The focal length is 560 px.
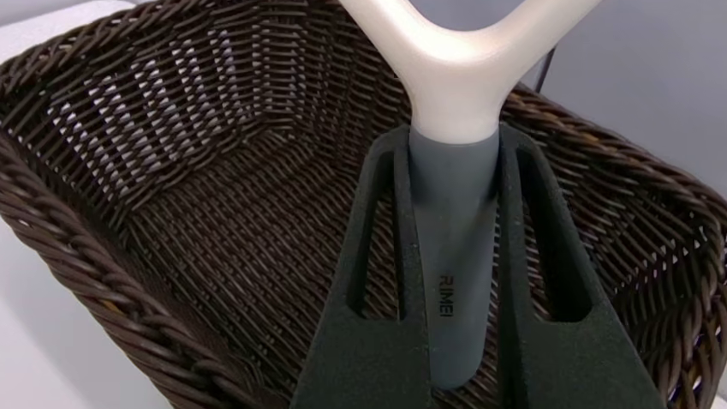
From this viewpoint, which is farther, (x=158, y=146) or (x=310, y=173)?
(x=310, y=173)

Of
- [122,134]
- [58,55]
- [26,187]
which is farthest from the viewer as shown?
[122,134]

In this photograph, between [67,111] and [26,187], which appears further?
[67,111]

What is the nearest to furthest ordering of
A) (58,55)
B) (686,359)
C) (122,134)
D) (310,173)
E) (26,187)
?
1. (686,359)
2. (26,187)
3. (58,55)
4. (122,134)
5. (310,173)

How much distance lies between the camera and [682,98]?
0.228 metres

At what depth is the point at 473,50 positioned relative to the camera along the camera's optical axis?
0.323 feet

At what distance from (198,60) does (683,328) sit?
0.270m

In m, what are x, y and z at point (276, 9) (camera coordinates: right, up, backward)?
(-0.052, 0.116, -0.329)

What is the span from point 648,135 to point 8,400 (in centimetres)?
30.7

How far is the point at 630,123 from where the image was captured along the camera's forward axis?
9.79 inches

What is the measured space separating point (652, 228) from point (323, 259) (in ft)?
0.541

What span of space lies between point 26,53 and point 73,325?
0.130 meters

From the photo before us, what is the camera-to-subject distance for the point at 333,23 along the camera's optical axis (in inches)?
12.44

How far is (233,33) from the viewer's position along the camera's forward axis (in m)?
0.322

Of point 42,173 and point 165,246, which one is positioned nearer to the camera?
point 42,173

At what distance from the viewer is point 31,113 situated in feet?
0.835

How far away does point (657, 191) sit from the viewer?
238 millimetres

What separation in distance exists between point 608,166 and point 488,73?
17.6cm

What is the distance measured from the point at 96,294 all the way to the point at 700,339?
19.4 cm

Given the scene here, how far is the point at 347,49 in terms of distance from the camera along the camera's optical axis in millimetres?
316

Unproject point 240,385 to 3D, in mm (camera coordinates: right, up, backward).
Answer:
(-34, -50, -159)

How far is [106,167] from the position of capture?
295 mm

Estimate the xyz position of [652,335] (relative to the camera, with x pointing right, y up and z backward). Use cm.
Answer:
(10.9, -5.0, -20.6)
